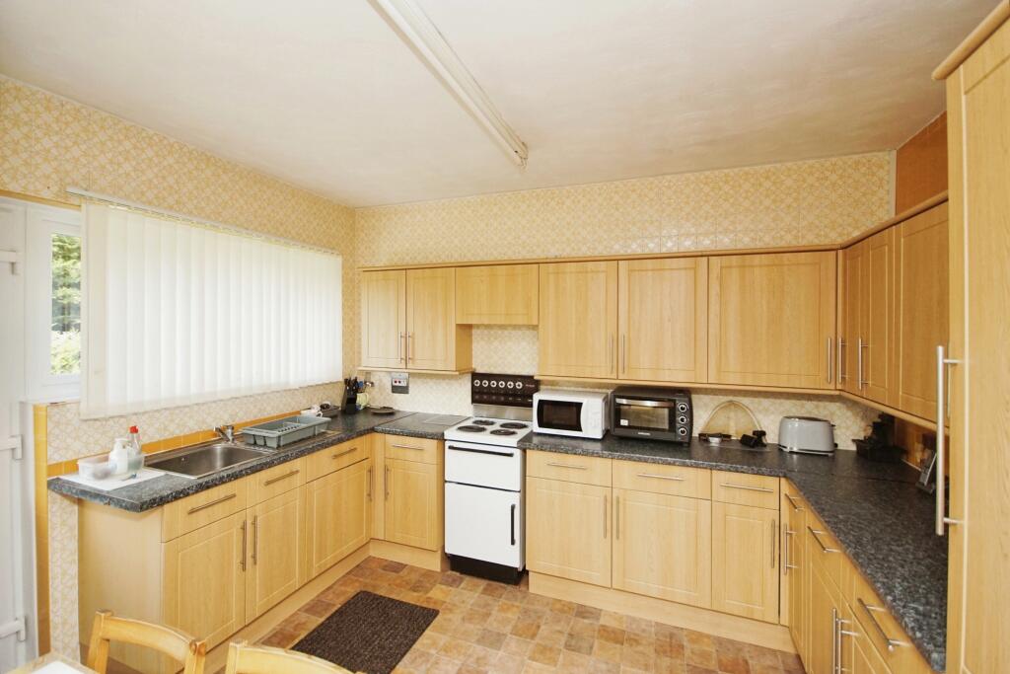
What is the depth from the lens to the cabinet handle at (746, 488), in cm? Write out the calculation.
Opposite edges: (719, 485), (774, 491)
True span across the view ≈ 27.6 cm
Span in the image = √((774 − 719)² + (491 − 485)²) = 55 px
Focal length ≈ 450 px
Distance from the camera = focal length × true span ÷ span in the image = 450 × 27.6 ÷ 55 = 225.8 cm
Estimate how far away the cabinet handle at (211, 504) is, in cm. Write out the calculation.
Opposite edges: (187, 512), (236, 495)
True span across the view ≈ 22.8 cm
Span in the image = √((236 − 187)² + (512 − 495)²) = 52 px
Distance from the camera = focal length × true span ÷ span in the image = 450 × 22.8 ÷ 52 = 197.3 cm
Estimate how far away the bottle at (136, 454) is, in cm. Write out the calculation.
Opposite edges: (135, 424), (135, 477)
True span across the view ≈ 23.9 cm
Span in the image = 477 − 424 = 53 px
Distance from the camera = focal length × true span ÷ span in the image = 450 × 23.9 ÷ 53 = 202.9 cm
